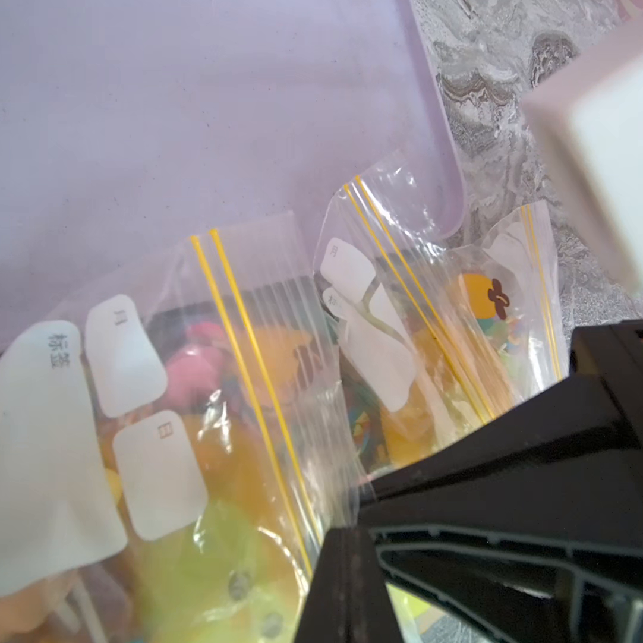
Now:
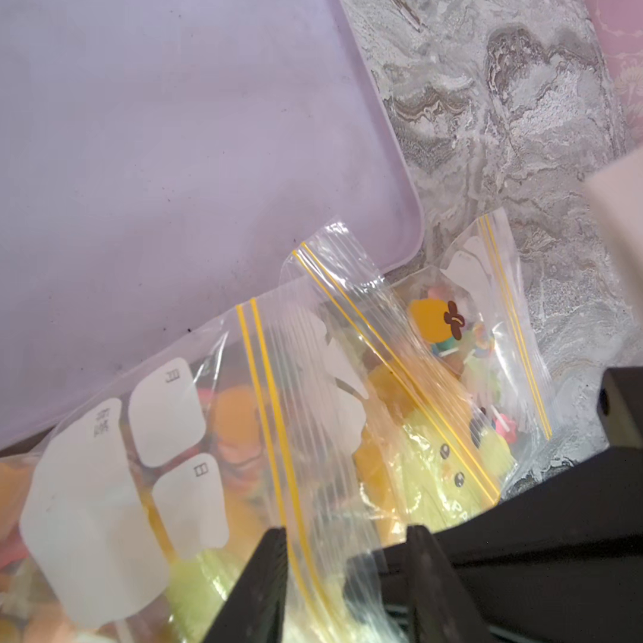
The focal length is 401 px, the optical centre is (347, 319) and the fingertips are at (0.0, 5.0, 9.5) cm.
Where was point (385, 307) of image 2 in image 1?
[434, 263]
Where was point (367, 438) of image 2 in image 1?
[407, 404]
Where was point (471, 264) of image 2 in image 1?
[515, 247]
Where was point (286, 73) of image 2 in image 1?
[340, 26]
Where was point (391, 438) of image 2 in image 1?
[432, 410]
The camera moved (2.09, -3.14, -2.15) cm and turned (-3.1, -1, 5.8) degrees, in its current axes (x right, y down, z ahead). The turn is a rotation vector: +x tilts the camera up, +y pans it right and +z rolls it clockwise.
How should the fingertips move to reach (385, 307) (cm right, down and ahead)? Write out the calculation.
Same point in image 1: (434, 263)
Lens distortion: small
Without the rotation = (434, 263) rotated by (3.1, 1, -5.8) degrees = (435, 231)
Disparity in y = 231 - 307 = -76 px
Pixels from centre = 231 - 319 = -88 px
Depth = (focal length × move down - pixels from centre × move ahead) / disparity = (401 × (-3.14) - (-88) × (-2.15)) / (-76) = (-1259.14 - 189.2) / (-76) = -1448.34 / (-76) = 19.1 cm
Right of the camera = (x - centre x) × depth / focal length = (385 - 347) × 19.1 / 401 = 1.8 cm
Down from the camera = (y - centre y) × depth / focal length = (307 - 319) × 19.1 / 401 = -0.6 cm
From the fingertips = (right, down, depth) - fingertips = (1.8, -0.6, 19.1) - (0.0, 5.0, 9.5) = (1.8, -5.6, 9.6) cm
Between the fingers? no
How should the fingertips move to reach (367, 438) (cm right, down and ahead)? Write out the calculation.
Same point in image 1: (407, 404)
Lens distortion: small
Without the rotation = (407, 404) rotated by (3.1, 1, -5.8) degrees = (421, 375)
Disparity in y = 375 - 438 = -63 px
Pixels from centre = 375 - 319 = 56 px
Depth = (focal length × move down - pixels from centre × move ahead) / disparity = (401 × (-3.14) - 56 × (-2.15)) / (-63) = (-1259.14 - (-120.4)) / (-63) = -1138.74 / (-63) = 18.1 cm
Right of the camera ≈ 0.9 cm
Down from the camera ≈ 5.1 cm
From the fingertips = (right, down, depth) - fingertips = (0.9, 5.1, 18.1) - (0.0, 5.0, 9.5) = (0.9, 0.1, 8.6) cm
Between the fingers? no
